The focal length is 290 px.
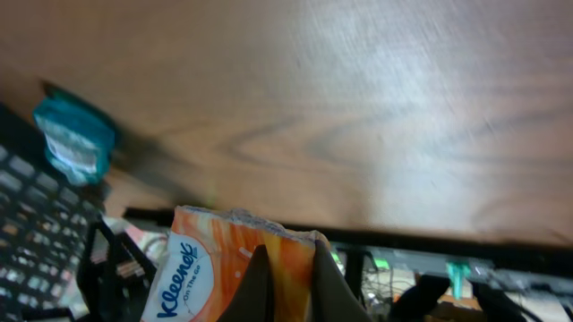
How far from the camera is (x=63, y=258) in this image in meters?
0.41

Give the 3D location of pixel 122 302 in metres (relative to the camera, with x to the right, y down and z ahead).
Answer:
(-0.173, 0.154, 0.309)

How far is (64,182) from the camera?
0.41 m

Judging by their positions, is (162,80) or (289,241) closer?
(289,241)

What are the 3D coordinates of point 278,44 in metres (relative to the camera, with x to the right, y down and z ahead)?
(-0.003, -0.075, 0.190)

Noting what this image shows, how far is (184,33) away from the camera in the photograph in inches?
7.99

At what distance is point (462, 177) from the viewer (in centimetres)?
24.2

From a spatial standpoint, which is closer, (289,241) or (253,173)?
(289,241)

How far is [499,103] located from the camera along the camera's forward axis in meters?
0.18

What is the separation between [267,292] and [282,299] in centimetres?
1.6

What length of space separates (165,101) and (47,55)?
114mm

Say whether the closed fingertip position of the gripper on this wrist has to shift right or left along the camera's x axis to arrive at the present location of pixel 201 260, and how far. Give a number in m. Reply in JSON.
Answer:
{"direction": "left", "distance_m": 0.031}

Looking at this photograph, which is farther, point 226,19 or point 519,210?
point 519,210

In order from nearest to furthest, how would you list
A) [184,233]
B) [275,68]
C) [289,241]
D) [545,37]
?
1. [289,241]
2. [184,233]
3. [545,37]
4. [275,68]

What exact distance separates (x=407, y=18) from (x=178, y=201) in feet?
1.36

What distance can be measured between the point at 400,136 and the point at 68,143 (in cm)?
33.8

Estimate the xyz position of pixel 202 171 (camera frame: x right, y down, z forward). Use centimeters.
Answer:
(-10.1, 1.4, 36.1)

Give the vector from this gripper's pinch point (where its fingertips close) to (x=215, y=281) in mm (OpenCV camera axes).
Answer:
(-25, 10, 13)

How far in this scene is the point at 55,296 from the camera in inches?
15.88

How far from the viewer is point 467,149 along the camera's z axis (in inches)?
8.53

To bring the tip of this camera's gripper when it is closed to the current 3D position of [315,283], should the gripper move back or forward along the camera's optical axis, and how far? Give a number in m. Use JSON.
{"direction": "back", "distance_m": 0.024}

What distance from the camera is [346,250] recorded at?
0.40 meters

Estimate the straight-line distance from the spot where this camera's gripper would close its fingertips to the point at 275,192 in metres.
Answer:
0.26

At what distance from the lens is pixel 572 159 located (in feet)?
0.65

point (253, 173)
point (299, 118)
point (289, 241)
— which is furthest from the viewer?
point (253, 173)

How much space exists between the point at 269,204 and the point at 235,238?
27.9cm

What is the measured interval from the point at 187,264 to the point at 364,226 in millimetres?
289
